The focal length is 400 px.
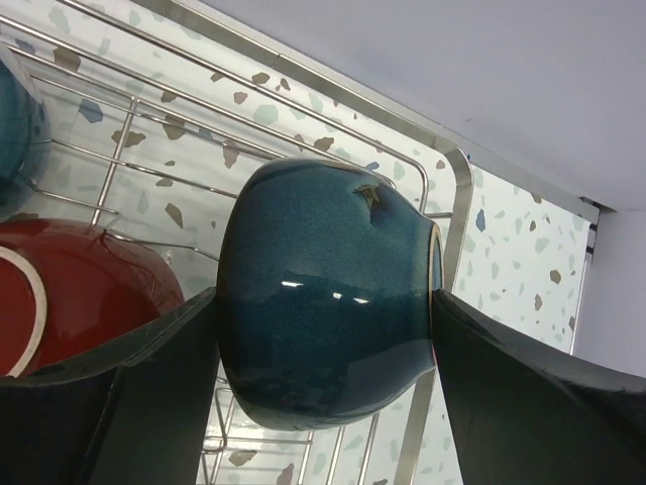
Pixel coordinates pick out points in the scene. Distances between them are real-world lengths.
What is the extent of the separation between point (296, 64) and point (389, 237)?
0.22 meters

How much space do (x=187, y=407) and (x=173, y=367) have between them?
0.02m

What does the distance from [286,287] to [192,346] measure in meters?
0.03

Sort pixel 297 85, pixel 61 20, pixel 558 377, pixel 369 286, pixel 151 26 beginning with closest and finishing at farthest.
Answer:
pixel 558 377
pixel 369 286
pixel 61 20
pixel 151 26
pixel 297 85

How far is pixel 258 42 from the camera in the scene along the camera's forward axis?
11.50 inches

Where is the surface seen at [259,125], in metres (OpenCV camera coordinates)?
(-0.052, -0.091, 0.293)

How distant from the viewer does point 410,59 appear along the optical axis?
29.4 centimetres

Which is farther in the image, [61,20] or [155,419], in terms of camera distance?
[61,20]

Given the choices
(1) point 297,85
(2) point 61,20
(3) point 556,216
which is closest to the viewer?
(2) point 61,20

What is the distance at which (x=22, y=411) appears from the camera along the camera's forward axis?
0.169 ft

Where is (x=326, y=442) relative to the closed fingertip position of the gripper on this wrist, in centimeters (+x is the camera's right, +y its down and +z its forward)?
(-0.2, 13.5, 16.4)

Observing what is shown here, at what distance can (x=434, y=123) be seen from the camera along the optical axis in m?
0.37

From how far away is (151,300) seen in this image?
171 millimetres

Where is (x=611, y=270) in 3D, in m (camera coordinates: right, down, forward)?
(0.344, 0.026, 0.482)

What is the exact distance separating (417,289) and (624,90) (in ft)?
0.84

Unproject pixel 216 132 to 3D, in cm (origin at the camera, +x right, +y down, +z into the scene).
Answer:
(-8.1, -8.2, 28.0)

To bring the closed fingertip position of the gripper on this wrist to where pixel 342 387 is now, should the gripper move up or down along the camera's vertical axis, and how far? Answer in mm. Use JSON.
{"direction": "down", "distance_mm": 26}

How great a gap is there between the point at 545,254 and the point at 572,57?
0.755 feet

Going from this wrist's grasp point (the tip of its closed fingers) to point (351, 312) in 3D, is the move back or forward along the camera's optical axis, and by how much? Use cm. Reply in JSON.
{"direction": "back", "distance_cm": 2.6}

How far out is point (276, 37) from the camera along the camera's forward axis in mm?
300

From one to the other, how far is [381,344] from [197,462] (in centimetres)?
6.5

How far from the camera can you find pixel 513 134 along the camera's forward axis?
1.216 ft

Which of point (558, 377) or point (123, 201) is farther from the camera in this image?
point (123, 201)

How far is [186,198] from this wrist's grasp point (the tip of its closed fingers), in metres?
0.17

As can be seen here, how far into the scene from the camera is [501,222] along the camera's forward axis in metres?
0.40

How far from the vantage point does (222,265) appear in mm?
134

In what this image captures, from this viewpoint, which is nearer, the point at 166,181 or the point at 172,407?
the point at 172,407
